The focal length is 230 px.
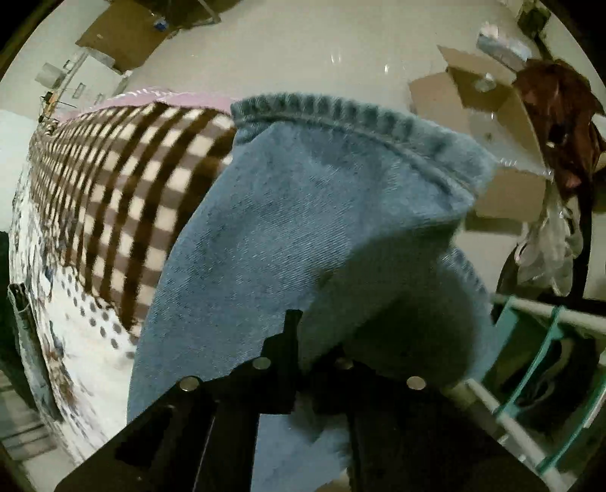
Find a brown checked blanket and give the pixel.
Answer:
(125, 189)

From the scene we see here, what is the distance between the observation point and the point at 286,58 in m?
0.591

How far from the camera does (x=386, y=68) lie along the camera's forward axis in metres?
0.514

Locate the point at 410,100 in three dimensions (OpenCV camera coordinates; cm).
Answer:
(31.2, -44.5, 50.0)

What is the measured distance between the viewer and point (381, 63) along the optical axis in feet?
1.691

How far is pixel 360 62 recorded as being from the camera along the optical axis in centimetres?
53.2

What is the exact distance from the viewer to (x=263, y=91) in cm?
60.0

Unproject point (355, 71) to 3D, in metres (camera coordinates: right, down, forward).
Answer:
(0.168, -0.567, 0.536)

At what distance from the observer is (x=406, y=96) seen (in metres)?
0.504

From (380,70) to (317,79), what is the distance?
200 mm

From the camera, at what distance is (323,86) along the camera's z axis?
1.830 ft

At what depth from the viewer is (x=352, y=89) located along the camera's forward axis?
53.8cm
